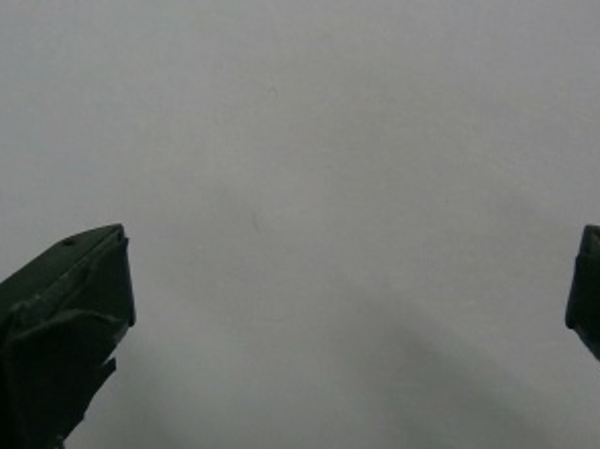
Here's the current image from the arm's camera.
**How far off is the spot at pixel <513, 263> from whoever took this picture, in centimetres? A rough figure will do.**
roughly 15 centimetres

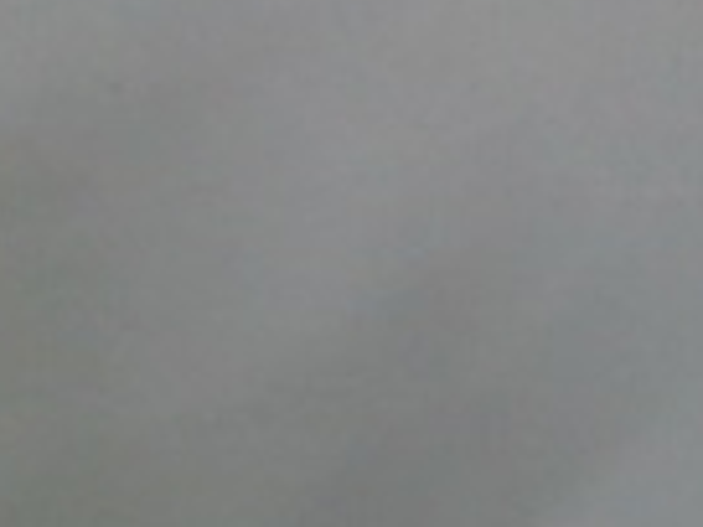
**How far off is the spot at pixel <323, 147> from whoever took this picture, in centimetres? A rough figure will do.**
roughly 21 centimetres

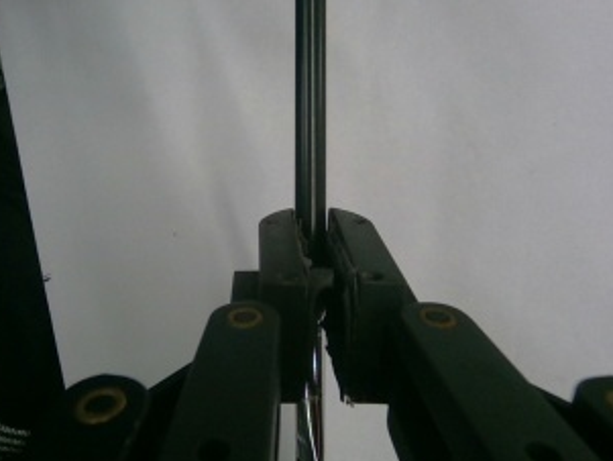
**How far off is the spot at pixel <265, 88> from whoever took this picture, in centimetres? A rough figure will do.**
roughly 21 centimetres

